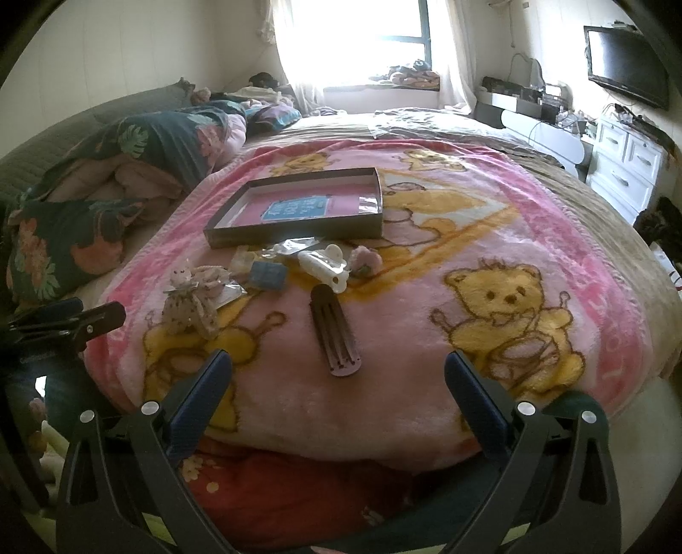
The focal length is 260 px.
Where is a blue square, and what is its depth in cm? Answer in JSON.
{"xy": [267, 276], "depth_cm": 29.6}
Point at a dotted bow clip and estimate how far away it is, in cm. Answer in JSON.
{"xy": [192, 301], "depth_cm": 26.3}
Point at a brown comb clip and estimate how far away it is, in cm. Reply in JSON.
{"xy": [335, 330], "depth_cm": 25.4}
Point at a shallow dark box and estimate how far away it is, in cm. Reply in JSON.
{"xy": [299, 235], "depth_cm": 39.1}
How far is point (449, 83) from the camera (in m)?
2.072
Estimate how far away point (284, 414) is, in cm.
22.4
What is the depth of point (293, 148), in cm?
80.4
